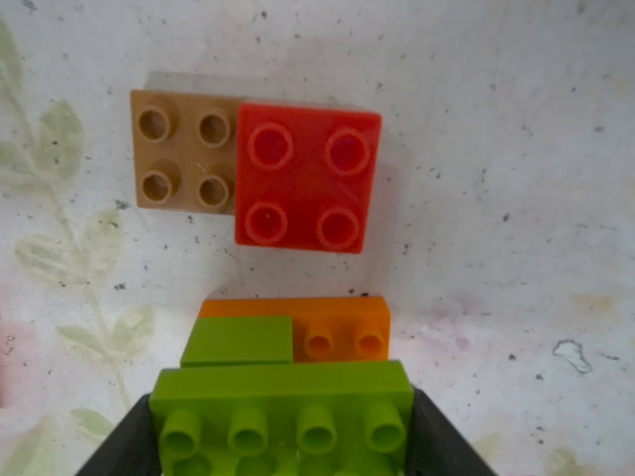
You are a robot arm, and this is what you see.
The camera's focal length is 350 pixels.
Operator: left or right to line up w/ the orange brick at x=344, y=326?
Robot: Right, no doubt.
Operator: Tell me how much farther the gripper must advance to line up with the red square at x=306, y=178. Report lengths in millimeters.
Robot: 10 millimeters ahead.
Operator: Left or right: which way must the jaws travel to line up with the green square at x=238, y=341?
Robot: The green square at x=238, y=341? left.
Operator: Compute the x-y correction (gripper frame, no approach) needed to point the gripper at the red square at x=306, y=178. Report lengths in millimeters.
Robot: To center the red square at x=306, y=178 on the tool axis, the gripper moves 6 millimeters to the right and 60 millimeters up.
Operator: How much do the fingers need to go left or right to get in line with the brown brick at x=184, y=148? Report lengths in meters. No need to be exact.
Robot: Roughly 0.03 meters to the left for the brown brick at x=184, y=148.
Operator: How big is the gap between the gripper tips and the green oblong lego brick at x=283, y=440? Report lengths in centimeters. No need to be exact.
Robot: Distance is 1 centimeter.
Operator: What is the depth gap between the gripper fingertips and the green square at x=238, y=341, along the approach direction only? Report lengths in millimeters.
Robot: Looks like 13 millimeters.
